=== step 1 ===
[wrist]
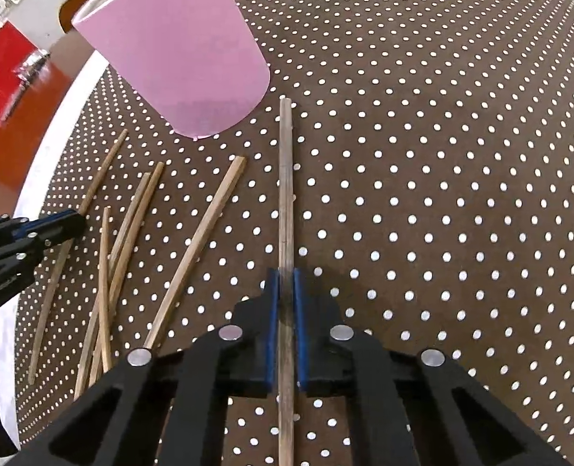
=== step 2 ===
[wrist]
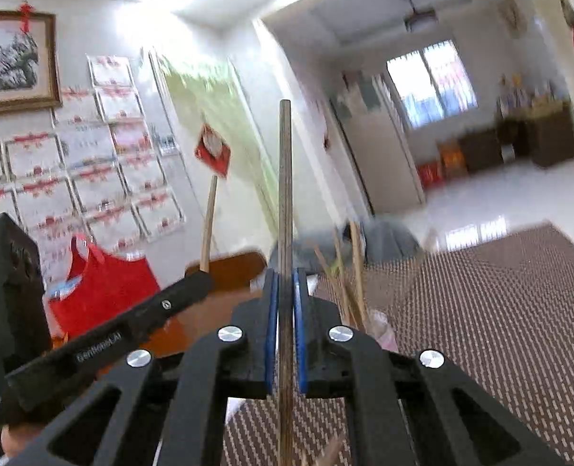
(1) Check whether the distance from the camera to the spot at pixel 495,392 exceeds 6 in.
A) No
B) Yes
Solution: B
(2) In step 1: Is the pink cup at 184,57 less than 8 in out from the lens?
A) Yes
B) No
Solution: A
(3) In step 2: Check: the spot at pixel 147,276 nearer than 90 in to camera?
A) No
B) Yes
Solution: B
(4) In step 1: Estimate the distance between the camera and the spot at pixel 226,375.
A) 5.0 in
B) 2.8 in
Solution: B
